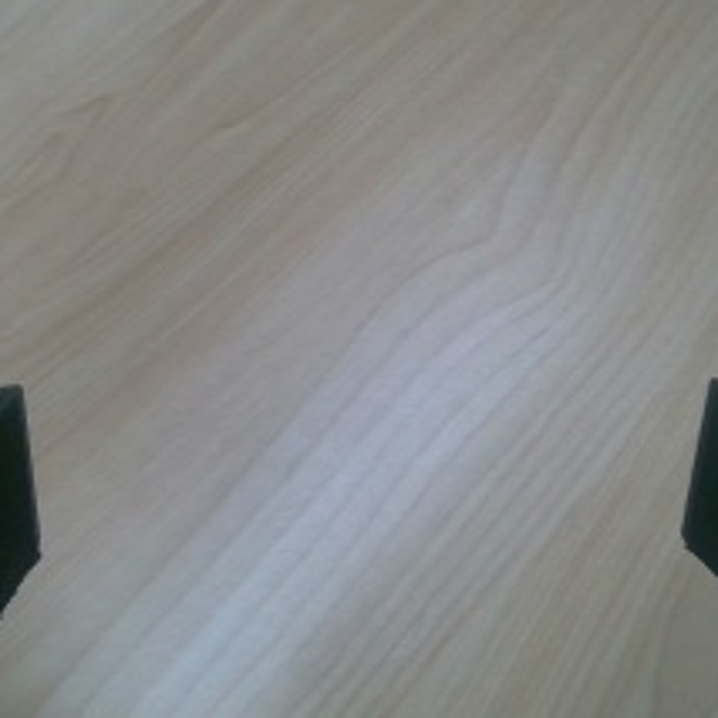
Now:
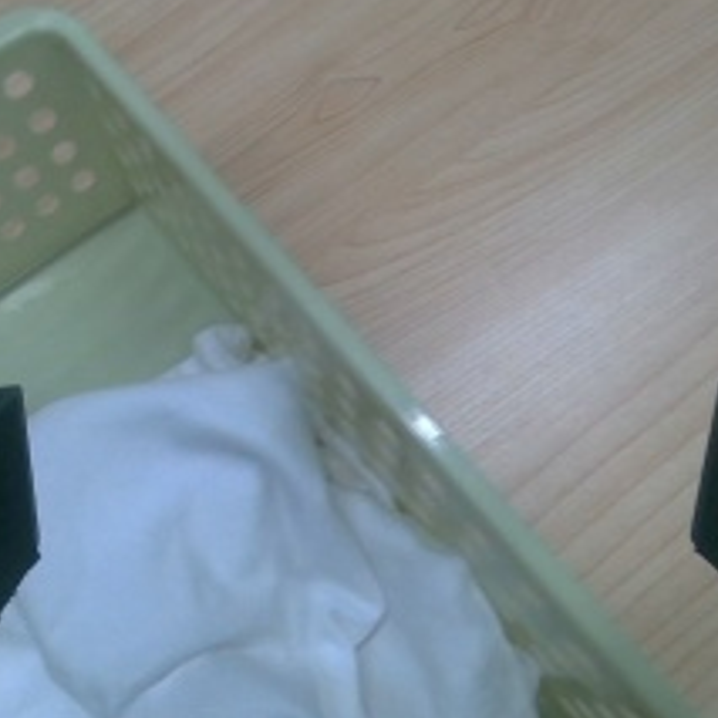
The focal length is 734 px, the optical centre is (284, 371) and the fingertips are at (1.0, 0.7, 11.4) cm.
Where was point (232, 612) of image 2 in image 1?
out of view
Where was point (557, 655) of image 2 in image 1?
out of view
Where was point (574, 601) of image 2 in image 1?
out of view
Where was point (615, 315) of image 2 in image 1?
[139, 489]
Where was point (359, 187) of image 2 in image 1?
out of view
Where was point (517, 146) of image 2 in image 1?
[50, 316]
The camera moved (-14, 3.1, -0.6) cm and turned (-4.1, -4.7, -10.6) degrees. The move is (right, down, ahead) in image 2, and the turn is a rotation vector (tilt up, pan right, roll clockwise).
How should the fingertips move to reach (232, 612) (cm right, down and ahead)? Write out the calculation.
Same point in image 1: out of view, so can't triangulate
Estimated depth ~ 19.1 cm
Right of the camera = (x - centre x) * depth / focal length = (232 - 284) * 19.1 / 734 = -1.4 cm
Down from the camera = (y - centre y) * depth / focal length = (612 - 371) * 19.1 / 734 = 6.3 cm
Offset = (right, down, depth) - fingertips = (-1.4, 6.3, 19.1) - (1.0, 0.7, 11.4) = (-2.4, 5.6, 7.7) cm
Between the fingers? no
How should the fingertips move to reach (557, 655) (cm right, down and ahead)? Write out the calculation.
Same point in image 1: out of view, so can't triangulate
Estimated depth ~ 15.9 cm
Right of the camera = (x - centre x) * depth / focal length = (557 - 284) * 15.9 / 734 = 5.9 cm
Down from the camera = (y - centre y) * depth / focal length = (655 - 371) * 15.9 / 734 = 6.2 cm
Offset = (right, down, depth) - fingertips = (5.9, 6.2, 15.9) - (1.0, 0.7, 11.4) = (4.9, 5.5, 4.5) cm
Between the fingers? no
